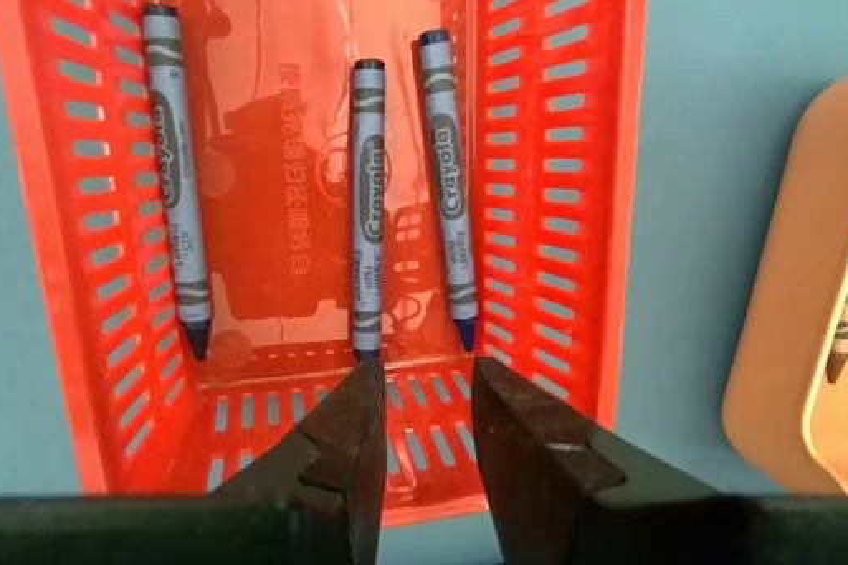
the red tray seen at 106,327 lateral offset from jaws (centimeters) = 6.6 to the left
